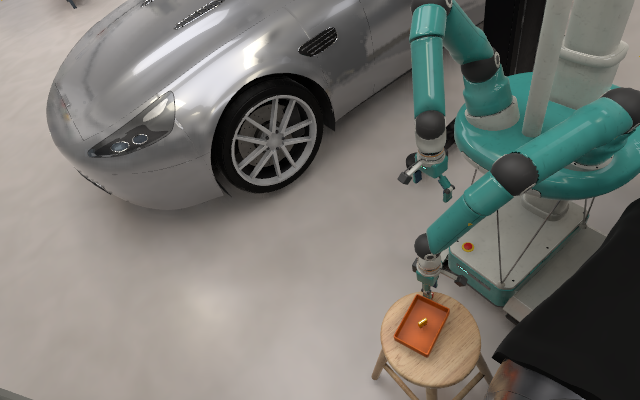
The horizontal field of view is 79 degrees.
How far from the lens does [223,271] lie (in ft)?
6.796

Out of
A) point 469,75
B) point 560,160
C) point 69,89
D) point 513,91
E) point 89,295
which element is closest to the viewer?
point 560,160

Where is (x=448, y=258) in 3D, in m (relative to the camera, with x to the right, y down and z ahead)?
(0.554, 0.252, 1.682)

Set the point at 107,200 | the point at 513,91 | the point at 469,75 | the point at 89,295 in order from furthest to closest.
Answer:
the point at 107,200 → the point at 89,295 → the point at 513,91 → the point at 469,75

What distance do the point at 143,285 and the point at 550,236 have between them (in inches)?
78.45

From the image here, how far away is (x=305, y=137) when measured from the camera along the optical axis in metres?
2.287

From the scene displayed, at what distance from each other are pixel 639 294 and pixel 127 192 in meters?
2.136

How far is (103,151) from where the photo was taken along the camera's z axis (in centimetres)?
191.0

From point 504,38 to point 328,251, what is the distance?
1.279m

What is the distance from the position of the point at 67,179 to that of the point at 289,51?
215.1cm

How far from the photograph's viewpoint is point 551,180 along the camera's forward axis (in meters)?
1.059

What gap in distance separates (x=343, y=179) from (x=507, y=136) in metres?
1.210

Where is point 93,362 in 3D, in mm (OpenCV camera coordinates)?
(-1098, 787, 1891)

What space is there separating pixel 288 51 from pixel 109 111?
3.139 feet

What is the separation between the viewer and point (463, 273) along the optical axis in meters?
1.613

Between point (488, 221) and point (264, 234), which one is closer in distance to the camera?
point (488, 221)

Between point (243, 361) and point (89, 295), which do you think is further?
point (89, 295)

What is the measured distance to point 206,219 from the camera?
235.8 cm

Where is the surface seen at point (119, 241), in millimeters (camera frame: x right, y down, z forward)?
(-1237, 256, 2407)

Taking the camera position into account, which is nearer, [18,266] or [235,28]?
[235,28]

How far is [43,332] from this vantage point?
81.92 inches

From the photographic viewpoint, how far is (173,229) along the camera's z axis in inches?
93.20

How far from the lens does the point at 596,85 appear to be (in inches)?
44.20
